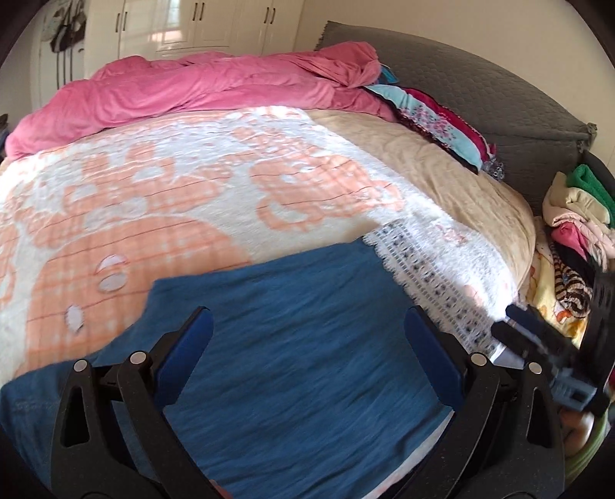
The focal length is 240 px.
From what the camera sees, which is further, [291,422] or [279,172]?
[279,172]

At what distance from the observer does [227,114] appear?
0.55m

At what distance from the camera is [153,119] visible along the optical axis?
1.596ft

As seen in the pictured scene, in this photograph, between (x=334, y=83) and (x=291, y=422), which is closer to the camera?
(x=291, y=422)

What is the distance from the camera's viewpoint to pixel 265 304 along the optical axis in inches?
7.65

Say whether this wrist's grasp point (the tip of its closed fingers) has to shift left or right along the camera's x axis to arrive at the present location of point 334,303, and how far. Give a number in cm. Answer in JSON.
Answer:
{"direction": "right", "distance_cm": 2.4}

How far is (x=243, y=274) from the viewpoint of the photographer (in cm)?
20.9

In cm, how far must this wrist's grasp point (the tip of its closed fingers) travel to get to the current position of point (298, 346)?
6.5

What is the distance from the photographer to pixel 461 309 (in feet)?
0.69

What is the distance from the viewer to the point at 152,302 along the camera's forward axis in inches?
6.39

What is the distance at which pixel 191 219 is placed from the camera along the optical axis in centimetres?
26.1

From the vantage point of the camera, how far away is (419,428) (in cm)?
13.8

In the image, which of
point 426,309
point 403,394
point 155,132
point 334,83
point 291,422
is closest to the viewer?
point 291,422

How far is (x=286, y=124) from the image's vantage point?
54.3 centimetres

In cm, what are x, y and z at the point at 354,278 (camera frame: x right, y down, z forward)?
(4.6, 3.3, 23.1)

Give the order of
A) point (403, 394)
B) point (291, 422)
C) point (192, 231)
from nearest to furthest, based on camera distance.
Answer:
point (291, 422) < point (403, 394) < point (192, 231)

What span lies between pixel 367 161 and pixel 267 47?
8.508ft

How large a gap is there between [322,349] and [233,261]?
124 millimetres

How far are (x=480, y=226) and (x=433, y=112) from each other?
71.8cm

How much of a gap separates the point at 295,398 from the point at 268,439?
39 millimetres

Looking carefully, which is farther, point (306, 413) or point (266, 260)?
point (266, 260)

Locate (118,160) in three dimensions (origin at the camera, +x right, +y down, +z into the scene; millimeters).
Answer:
(-360, -160, 323)

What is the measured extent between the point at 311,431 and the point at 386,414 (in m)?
0.06

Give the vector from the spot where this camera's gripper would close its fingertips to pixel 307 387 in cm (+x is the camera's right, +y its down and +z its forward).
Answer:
(0.0, 7.2, 2.3)

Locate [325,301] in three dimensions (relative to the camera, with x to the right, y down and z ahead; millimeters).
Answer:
(16, 51, 209)

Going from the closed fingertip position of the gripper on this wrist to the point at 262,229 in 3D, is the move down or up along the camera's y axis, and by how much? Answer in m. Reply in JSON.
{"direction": "up", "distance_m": 0.052}

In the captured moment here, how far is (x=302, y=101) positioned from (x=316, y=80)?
190 mm
